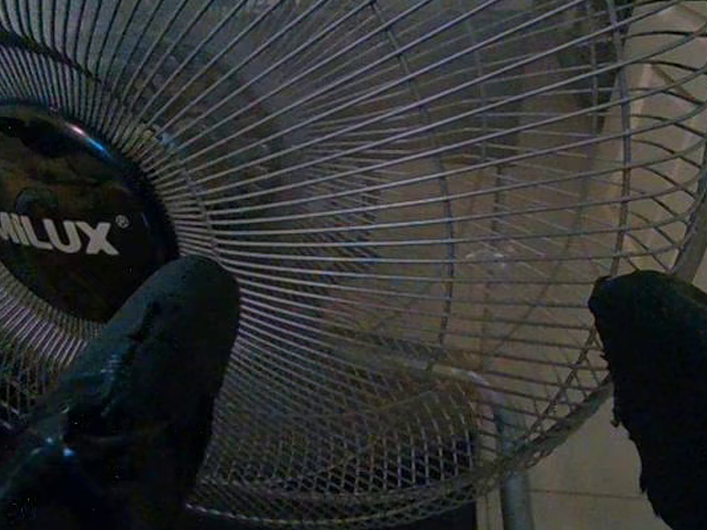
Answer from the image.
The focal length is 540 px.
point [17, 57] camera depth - 16 centimetres
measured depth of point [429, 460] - 22 centimetres
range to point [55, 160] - 17 centimetres
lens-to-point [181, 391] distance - 7 centimetres
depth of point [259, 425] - 25 centimetres
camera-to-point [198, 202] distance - 17 centimetres
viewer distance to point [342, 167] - 16 centimetres
